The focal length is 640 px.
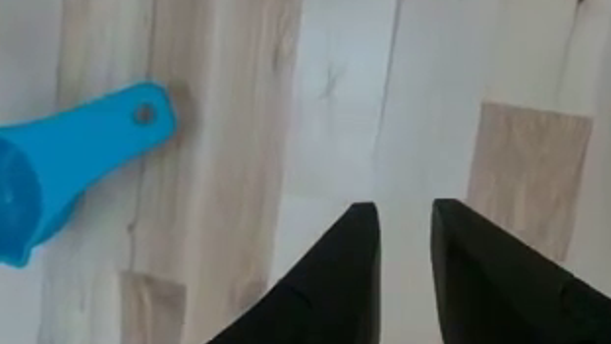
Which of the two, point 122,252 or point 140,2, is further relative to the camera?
point 122,252

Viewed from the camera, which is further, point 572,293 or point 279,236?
point 279,236

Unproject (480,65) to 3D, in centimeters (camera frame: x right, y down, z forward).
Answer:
(7.6, -4.6, 26.9)

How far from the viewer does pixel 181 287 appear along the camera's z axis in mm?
335

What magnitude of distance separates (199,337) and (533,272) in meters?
0.282

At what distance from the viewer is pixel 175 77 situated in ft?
1.040

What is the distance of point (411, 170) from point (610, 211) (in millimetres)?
86

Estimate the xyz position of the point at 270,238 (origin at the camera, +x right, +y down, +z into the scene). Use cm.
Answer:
(-1.7, 3.2, 31.5)

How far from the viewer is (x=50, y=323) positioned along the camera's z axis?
0.366 m

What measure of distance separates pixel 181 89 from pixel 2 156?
0.338 ft

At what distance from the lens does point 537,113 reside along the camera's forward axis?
265mm

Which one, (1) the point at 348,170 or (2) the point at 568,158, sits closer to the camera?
(2) the point at 568,158

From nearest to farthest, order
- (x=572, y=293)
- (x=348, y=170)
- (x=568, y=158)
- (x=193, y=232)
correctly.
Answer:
(x=572, y=293), (x=568, y=158), (x=348, y=170), (x=193, y=232)

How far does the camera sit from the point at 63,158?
306mm

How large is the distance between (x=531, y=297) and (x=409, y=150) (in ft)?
0.715

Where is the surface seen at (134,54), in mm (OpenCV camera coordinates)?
(-86, -60, 322)

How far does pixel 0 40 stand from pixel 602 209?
314mm

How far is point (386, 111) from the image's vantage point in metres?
0.286

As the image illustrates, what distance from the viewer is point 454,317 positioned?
0.091m

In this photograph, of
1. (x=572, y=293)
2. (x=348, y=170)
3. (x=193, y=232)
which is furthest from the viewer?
(x=193, y=232)

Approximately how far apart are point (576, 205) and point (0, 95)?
0.300m

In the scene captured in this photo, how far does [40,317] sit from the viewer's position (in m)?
0.368

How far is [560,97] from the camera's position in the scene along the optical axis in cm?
26.0
